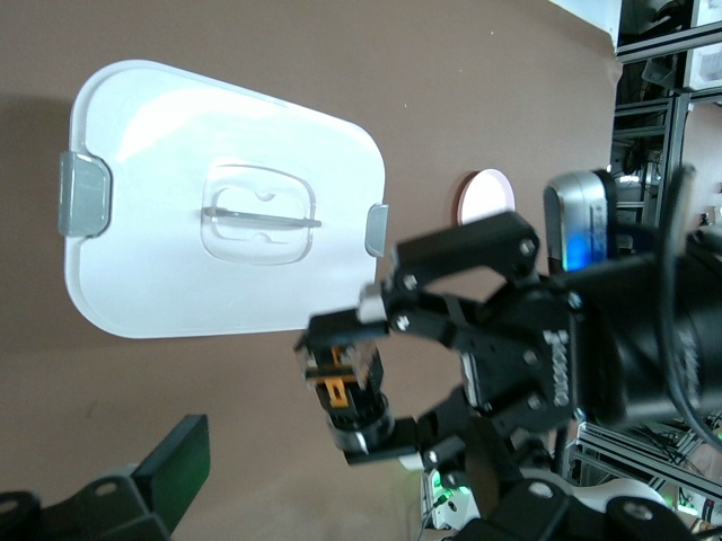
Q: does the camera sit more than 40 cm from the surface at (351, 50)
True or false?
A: True
